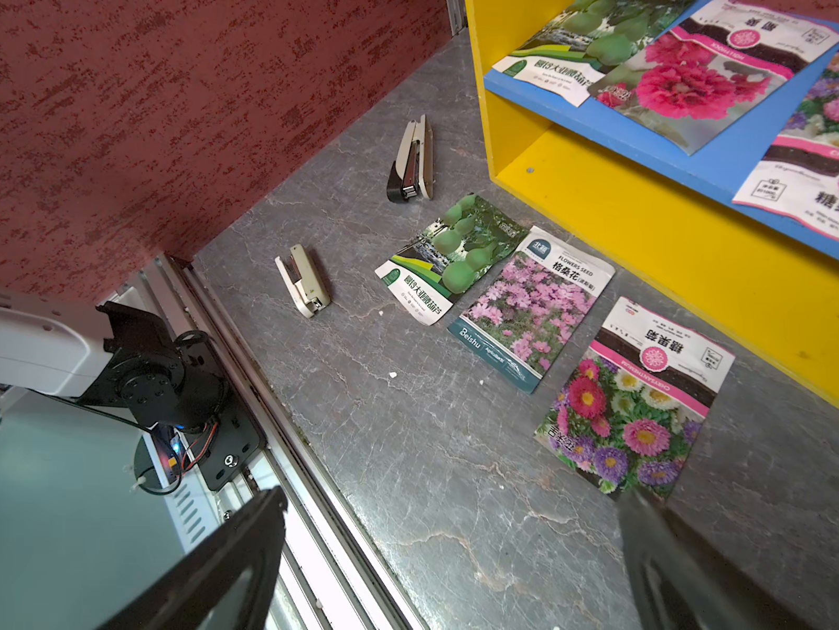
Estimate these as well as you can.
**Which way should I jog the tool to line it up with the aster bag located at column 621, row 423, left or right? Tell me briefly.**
I'd say right.

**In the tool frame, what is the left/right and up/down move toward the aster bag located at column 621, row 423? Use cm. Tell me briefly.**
Go 16.3 cm to the right and 14.9 cm down.

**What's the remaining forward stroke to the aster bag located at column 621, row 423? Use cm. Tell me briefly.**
Around 19.0 cm to go.

